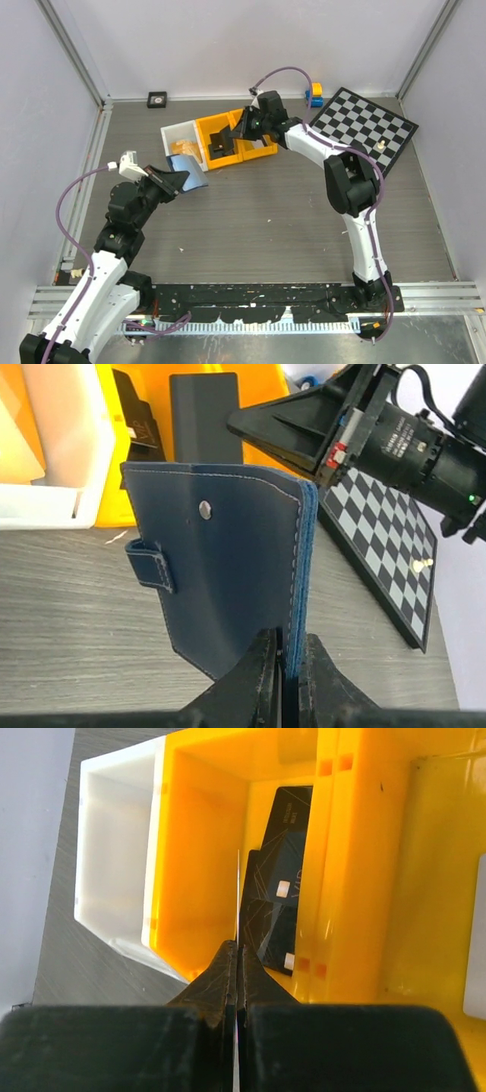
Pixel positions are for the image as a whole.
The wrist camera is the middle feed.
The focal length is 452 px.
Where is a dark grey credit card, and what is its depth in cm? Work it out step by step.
Pixel: (201, 413)
Endpoints: (172, 421), (227, 417)
Apparent span = √((227 - 172)² + (421 - 417)²) = 55 px
Physical span ≈ 4.3 cm
Depth = focal length × physical span / apparent span = 452 × 4.3 / 55 = 35.3 cm
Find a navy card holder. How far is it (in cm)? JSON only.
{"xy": [221, 575], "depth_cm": 16.1}
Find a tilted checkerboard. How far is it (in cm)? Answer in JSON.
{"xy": [383, 533], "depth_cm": 72.0}
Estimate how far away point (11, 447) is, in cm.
30.0
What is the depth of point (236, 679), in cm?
10.1
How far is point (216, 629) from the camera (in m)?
0.180
